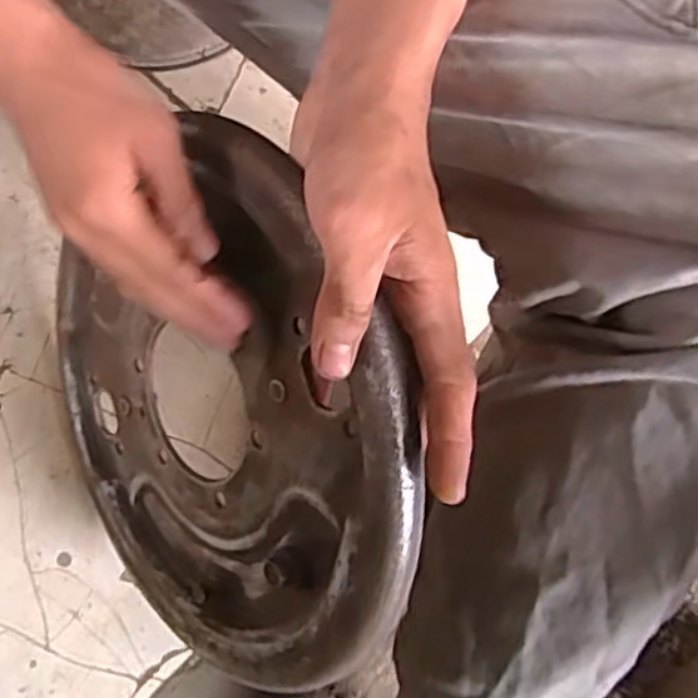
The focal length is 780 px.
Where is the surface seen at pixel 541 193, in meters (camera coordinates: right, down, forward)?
(0.081, -0.071, 0.367)

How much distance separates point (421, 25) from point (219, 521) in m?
0.274

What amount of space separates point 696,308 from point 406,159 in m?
0.133

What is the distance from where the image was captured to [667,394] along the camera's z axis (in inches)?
14.73

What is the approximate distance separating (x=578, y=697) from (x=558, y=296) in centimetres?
21.0

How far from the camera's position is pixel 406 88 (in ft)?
0.999

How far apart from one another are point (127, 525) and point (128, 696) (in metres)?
0.125

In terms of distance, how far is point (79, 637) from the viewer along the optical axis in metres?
0.530

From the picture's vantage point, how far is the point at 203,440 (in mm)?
562

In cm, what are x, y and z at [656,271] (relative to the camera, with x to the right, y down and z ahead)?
(11.7, -3.3, 34.1)

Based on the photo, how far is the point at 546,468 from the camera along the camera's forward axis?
1.328 feet

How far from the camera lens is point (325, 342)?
0.299m

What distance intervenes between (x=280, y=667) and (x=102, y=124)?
0.273m

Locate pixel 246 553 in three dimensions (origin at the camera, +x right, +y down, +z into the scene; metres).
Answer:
(-0.058, 0.108, 0.424)

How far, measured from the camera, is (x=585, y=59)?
0.334m

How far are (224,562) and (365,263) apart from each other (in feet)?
0.769

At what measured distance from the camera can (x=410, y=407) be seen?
12.65 inches

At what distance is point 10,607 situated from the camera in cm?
52.1
